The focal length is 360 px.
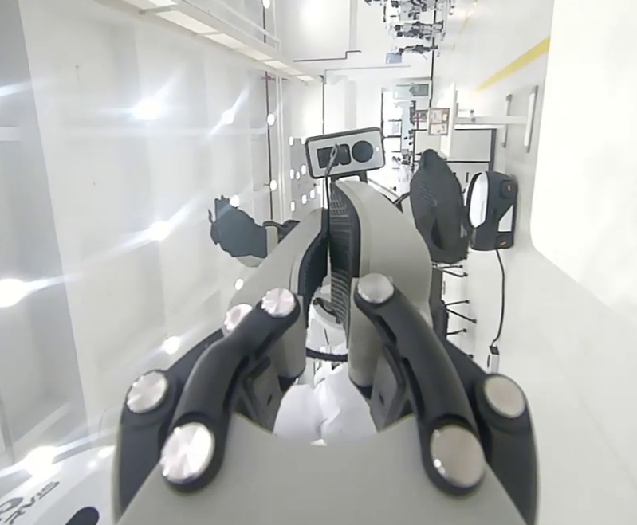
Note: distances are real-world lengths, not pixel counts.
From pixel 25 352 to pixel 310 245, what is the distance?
559.0cm

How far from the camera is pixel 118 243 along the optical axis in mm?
4998

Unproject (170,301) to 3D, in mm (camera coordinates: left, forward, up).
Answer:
(2358, 5913, -552)

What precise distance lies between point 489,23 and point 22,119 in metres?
5.375

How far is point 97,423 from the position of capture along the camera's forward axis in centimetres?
515.2

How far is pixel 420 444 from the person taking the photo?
0.218 feet

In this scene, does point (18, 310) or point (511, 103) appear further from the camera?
point (18, 310)

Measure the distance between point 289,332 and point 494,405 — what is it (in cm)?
4.4

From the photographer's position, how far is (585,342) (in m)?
1.895

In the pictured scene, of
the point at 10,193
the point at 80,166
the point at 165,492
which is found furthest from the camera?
the point at 80,166

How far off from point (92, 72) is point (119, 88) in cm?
36.6

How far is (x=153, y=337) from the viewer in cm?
573.2

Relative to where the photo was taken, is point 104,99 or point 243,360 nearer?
point 243,360

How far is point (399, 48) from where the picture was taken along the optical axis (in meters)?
6.284

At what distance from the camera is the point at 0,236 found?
4023 mm

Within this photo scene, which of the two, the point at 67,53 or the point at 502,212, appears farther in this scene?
the point at 67,53

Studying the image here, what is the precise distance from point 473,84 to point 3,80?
553.2cm

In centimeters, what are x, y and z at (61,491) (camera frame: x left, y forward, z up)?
(26.3, 42.1, -22.7)

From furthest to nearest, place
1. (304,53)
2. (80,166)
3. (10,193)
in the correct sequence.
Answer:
(304,53) → (80,166) → (10,193)

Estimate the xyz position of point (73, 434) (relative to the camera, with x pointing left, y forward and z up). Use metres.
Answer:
(3.072, 5.020, -2.081)

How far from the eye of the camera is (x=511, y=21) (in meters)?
2.847

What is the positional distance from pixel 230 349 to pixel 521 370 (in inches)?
131.29

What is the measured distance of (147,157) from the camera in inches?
205.23
